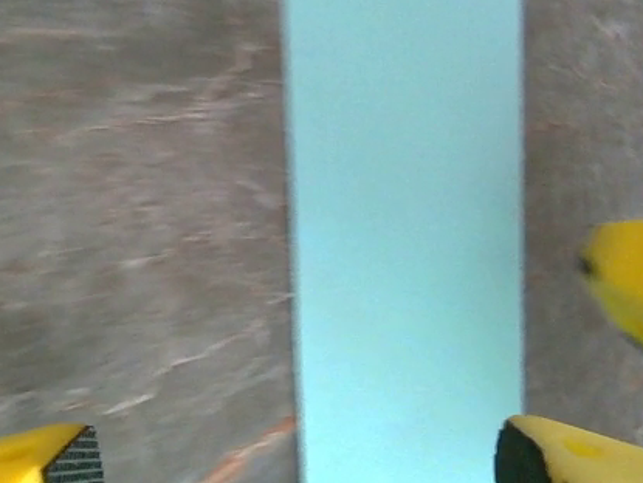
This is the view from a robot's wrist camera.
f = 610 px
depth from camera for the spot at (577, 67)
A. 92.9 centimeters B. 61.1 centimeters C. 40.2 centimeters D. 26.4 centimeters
D
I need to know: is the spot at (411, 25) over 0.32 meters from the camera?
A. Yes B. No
B
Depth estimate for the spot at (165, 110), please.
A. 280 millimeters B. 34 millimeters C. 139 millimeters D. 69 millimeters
C
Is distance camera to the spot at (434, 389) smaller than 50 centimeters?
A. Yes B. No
A
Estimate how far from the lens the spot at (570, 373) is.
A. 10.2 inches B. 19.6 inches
A
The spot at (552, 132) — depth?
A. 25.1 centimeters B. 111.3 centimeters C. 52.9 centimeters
A
